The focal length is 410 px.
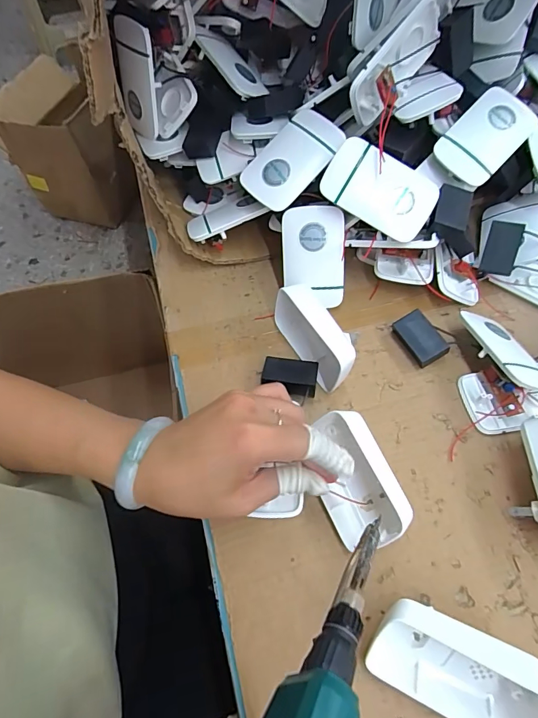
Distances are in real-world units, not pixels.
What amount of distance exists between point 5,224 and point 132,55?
146.6cm

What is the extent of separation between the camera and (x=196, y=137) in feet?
1.308

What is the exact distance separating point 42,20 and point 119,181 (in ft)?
4.406

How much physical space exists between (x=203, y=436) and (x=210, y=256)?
23.7cm

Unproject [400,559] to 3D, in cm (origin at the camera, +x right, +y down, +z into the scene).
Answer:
(9.8, 14.9, 30.7)

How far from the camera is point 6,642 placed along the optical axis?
0.698ft

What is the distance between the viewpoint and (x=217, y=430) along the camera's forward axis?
9.43 inches

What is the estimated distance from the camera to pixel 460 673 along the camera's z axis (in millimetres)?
269

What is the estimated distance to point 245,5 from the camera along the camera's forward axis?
1.280ft

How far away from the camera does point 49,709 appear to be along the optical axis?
24.5 cm

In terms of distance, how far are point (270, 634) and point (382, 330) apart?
0.272 m

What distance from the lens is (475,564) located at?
1.003ft

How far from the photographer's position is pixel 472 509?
12.77 inches

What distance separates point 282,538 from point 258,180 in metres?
0.307

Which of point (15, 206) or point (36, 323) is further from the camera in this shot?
point (15, 206)

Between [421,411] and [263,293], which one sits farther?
[263,293]

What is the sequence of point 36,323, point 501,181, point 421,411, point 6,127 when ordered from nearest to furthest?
point 421,411, point 501,181, point 36,323, point 6,127

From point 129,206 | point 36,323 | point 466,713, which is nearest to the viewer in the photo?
point 466,713

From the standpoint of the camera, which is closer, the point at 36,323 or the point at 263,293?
the point at 263,293

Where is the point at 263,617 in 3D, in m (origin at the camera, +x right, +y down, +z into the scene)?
(-0.004, 0.182, 0.291)

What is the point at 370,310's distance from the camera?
416mm

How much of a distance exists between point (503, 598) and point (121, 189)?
58.25 inches

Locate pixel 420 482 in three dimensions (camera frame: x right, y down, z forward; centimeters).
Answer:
(12.3, 10.0, 33.3)
